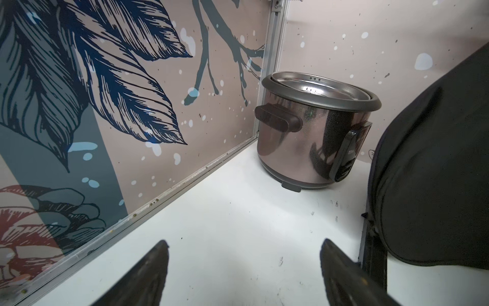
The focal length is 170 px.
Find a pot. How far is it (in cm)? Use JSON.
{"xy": [313, 115], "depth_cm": 25.4}
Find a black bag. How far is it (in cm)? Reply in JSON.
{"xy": [428, 180], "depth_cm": 19.1}
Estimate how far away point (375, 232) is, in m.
0.25
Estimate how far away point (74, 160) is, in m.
0.22
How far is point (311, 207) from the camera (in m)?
0.31
